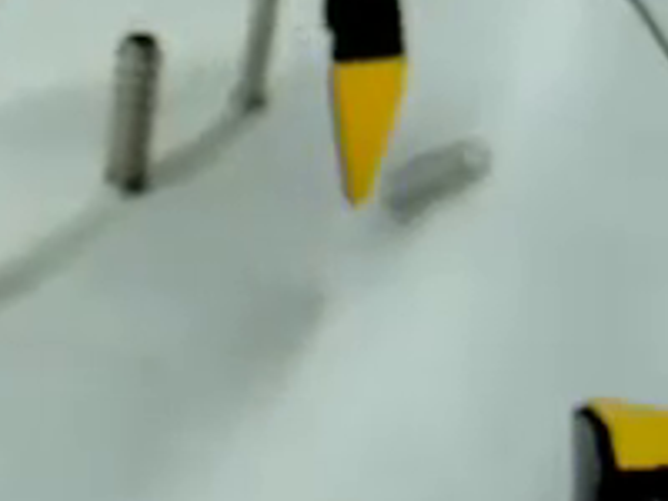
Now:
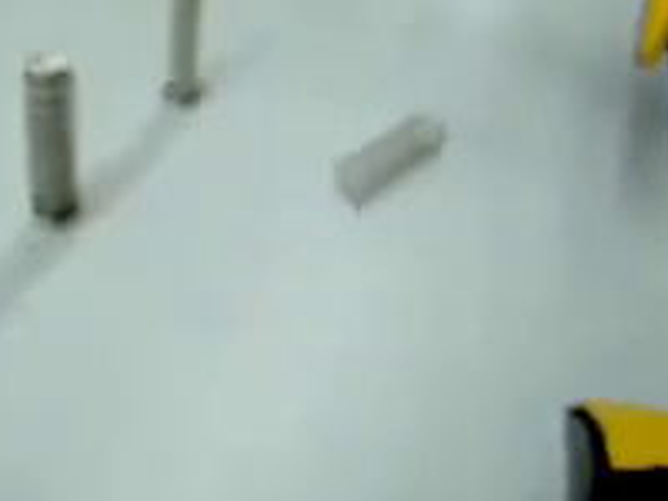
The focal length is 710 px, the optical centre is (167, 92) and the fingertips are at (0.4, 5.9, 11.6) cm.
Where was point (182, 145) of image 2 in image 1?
[246, 145]
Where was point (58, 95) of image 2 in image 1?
[147, 67]
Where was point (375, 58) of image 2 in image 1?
[433, 88]
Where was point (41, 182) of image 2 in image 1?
[117, 152]
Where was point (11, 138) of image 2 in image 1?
[90, 113]
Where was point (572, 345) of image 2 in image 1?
[592, 356]
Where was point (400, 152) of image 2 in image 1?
[448, 171]
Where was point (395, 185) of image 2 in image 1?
[441, 201]
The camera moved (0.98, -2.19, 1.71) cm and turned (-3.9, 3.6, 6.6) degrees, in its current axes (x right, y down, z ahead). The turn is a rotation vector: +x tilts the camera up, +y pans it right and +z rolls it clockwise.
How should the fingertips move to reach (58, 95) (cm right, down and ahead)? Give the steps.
Match in image 1: (147, 67)
Lens distortion: small
Corrected for the turn = (147, 67) rotated by (3.9, -3.6, -6.6) degrees = (97, 23)
Shift in y = 23 - 95 = -72 px
Pixels from centre = 23 - 92 = -69 px
Depth = (focal length * move down - pixels from centre * move ahead) / shift = (710 * (-2.19) - (-69) * 1.71) / (-72) = (-1554.9 - (-117.99)) / (-72) = -1436.91 / (-72) = 20.0 cm
Right of the camera = (x - centre x) * depth / focal length = (58 - 167) * 20.0 / 710 = -3.1 cm
Down from the camera = (y - centre y) * depth / focal length = (95 - 92) * 20.0 / 710 = 0.1 cm
From the fingertips = (right, down, depth) - fingertips = (-3.1, 0.1, 20.0) - (0.4, 5.9, 11.6) = (-3.5, -5.8, 8.4) cm
Between the fingers? no
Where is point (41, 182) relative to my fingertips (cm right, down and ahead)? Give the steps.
Match in image 1: (117, 152)
Lens distortion: small
Corrected for the turn = (117, 152) rotated by (3.9, -3.6, -6.6) degrees = (77, 112)
Shift in y = 112 - 182 = -70 px
Pixels from centre = 112 - 92 = 20 px
Depth = (focal length * move down - pixels from centre * move ahead) / shift = (710 * (-2.19) - 20 * 1.71) / (-70) = (-1554.9 - 34.2) / (-70) = -1589.1 / (-70) = 22.7 cm
Right of the camera = (x - centre x) * depth / focal length = (41 - 167) * 22.7 / 710 = -4.0 cm
Down from the camera = (y - centre y) * depth / focal length = (182 - 92) * 22.7 / 710 = 2.9 cm
From the fingertips = (right, down, depth) - fingertips = (-4.0, 2.9, 22.7) - (0.4, 5.9, 11.6) = (-4.4, -3.0, 11.1) cm
Between the fingers? no
